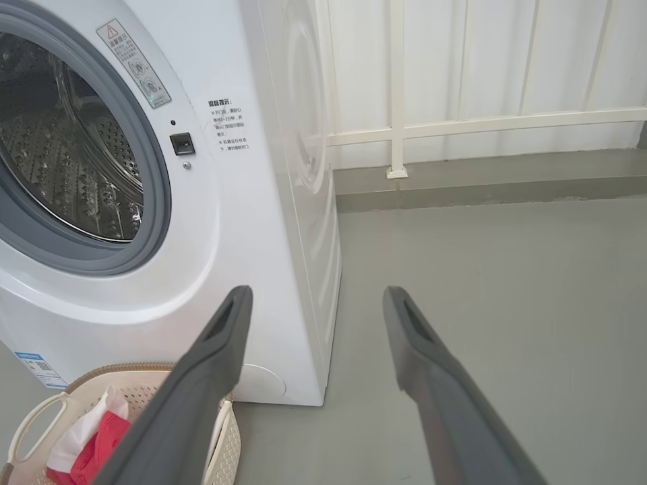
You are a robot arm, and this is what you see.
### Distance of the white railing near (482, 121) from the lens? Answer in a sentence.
From the viewpoint of this photo, the white railing near (482, 121) is 122.6 cm away.

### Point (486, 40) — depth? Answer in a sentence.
In this image, the depth of point (486, 40) is roughly 114.0 cm.

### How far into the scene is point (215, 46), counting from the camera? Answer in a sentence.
From where the picture was taken, point (215, 46) is about 29.7 cm away.

